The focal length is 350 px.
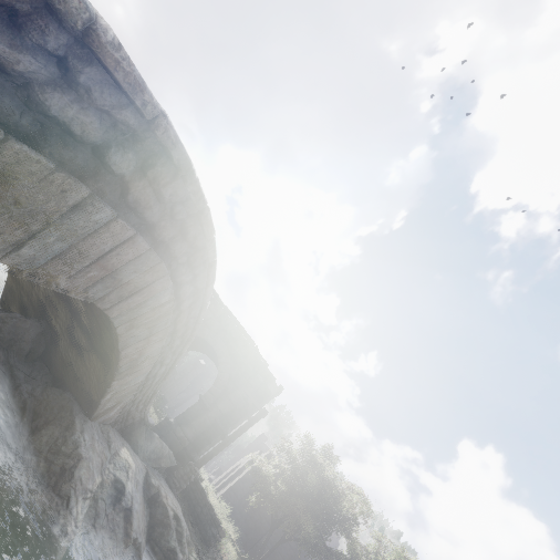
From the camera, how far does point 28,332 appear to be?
7855 mm

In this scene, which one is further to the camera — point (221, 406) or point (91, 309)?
point (221, 406)

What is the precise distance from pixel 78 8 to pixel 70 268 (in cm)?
223

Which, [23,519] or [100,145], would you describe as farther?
[23,519]

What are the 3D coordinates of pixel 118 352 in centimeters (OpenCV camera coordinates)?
(-261, 118, 584)

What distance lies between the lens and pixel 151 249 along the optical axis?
4018mm

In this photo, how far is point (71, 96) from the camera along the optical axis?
2.24 m

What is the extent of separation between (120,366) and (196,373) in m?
38.9

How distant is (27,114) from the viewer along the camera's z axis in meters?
2.17

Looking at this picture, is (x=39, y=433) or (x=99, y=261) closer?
(x=99, y=261)

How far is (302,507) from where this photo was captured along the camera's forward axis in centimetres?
2212

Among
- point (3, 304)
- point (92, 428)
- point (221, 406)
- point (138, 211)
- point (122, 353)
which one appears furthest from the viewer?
point (221, 406)

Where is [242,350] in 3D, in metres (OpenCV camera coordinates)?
(-2.00, 3.76, 18.97)

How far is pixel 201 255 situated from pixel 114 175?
6.98 ft

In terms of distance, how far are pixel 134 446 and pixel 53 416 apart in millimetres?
4443

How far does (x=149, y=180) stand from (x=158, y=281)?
1794mm

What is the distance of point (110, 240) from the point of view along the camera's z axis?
11.4ft

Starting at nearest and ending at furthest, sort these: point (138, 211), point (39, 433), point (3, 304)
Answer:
point (138, 211)
point (39, 433)
point (3, 304)

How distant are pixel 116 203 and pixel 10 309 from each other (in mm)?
8235

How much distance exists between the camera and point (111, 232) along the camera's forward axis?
3.38 metres

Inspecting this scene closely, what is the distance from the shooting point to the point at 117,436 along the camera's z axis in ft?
31.7

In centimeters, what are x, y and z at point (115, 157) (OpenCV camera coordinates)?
(-127, -94, 280)

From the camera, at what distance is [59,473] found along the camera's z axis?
21.7 feet
